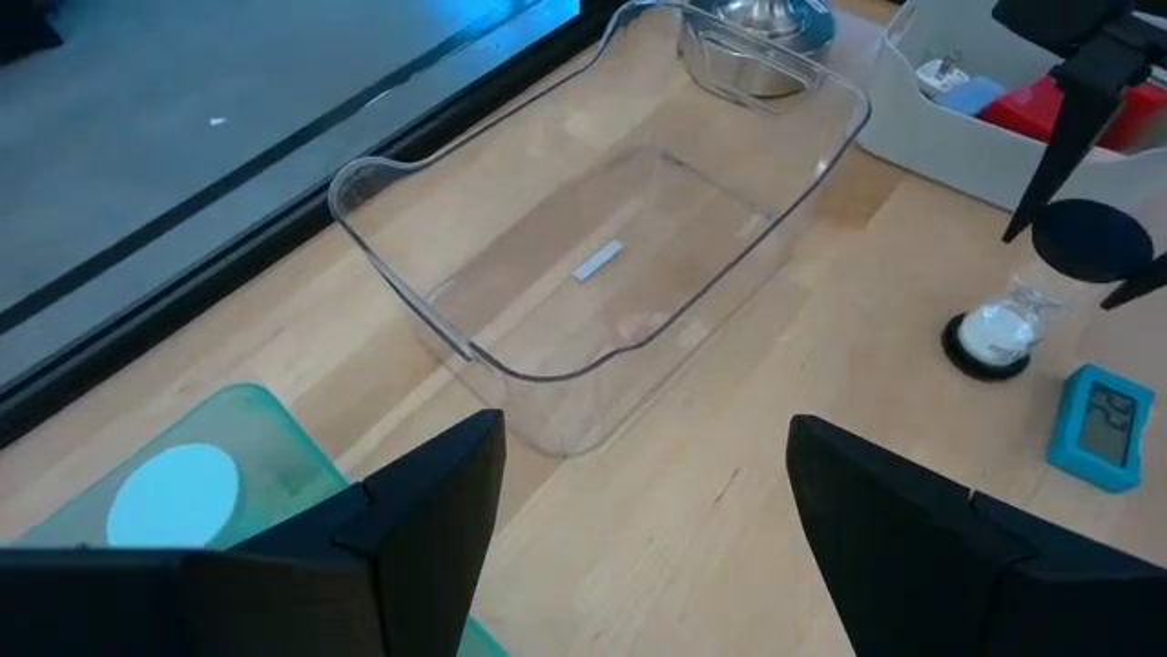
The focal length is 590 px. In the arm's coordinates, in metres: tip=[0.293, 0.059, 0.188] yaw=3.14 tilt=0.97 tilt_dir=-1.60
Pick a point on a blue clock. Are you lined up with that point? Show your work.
Blue clock: at (1096, 444)
Going straight down, the gripper lands at: (599, 626)
Gap right in the picture ≈ 0.259 m
Gap up in the picture ≈ 0.081 m
Picture right, in the arm's axes = (cos(yaw), sin(yaw)) = (cos(3.14), sin(3.14)) = (-1.000, 0.002)
Picture up, in the arm's axes = (-sin(yaw), cos(yaw)) = (-0.002, -1.000)
Move = gap right × picture right + gap up × picture up = 0.259 × (-1.000, 0.002) + 0.081 × (-0.002, -1.000) = (-0.259, -0.080) m
Goal = tip + move = (0.293, 0.059) + (-0.259, -0.080) = (0.034, -0.021) m
Length of the move = √((-0.259)² + (-0.080)²) = 0.271 m
Lined up (within 0.02 m)? 0.271 ≥ 0.02, so no
